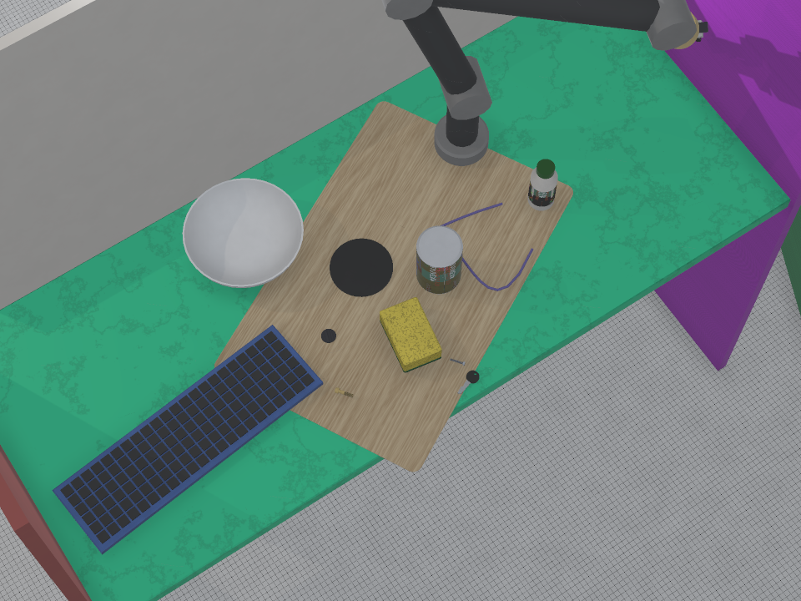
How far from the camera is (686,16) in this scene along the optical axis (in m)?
2.418

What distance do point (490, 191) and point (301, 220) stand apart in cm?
32.9

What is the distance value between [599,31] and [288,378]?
847 mm

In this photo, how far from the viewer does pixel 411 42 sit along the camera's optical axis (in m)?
3.190

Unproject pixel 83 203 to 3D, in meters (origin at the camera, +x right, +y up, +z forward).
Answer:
(-0.568, 0.174, 2.964)

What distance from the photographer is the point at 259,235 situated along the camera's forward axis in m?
2.746

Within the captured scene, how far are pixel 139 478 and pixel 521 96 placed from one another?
92.6 centimetres

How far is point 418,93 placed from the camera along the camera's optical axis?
2.862 meters

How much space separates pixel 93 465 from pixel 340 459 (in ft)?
1.260

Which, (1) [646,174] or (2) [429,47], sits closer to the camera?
(2) [429,47]

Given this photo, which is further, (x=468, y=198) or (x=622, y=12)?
(x=468, y=198)

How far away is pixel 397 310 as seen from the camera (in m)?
2.654

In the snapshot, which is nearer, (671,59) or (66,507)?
(66,507)

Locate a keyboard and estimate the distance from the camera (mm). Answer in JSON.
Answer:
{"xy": [187, 438], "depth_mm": 2588}

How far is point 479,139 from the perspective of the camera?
9.130 ft

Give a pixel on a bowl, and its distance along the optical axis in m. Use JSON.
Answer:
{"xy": [243, 233], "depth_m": 2.748}

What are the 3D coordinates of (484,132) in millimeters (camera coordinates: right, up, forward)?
(141, 284, 2789)

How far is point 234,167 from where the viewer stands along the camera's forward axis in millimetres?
3179

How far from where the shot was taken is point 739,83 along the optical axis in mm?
2717
